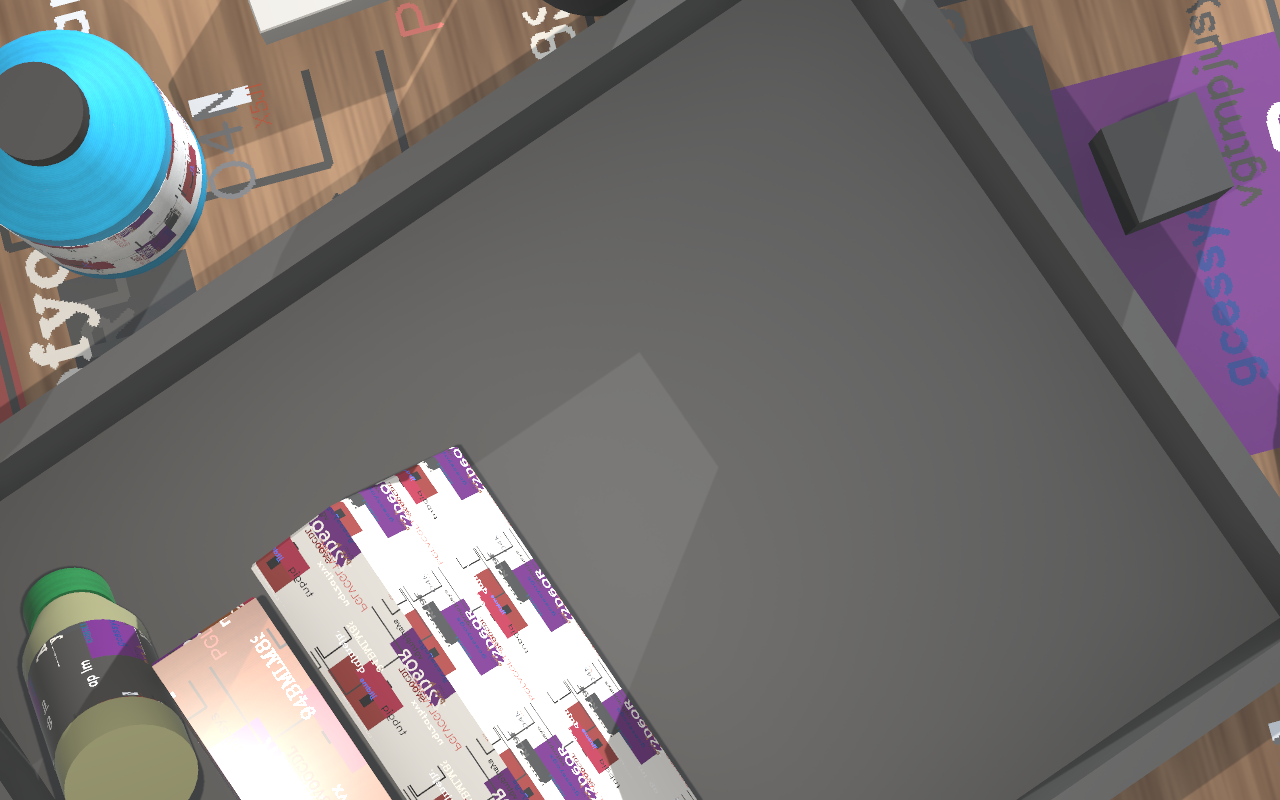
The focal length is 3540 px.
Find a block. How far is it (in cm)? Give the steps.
Location: (1160, 163)
Endpoints: (1105, 185), (1215, 141)
Apparent span = sqrt((1215 - 1105)^2 + (185 - 141)^2) = 118 px
Real span ≈ 4.1 cm
Depth = focal length * real span / apparent span = 3540 * 4.1 / 118 = 123.0 cm
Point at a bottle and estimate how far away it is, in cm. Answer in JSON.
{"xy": [94, 157], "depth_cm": 109.1}
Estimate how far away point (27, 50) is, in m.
1.106
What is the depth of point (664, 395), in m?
1.213
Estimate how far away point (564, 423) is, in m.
1.213
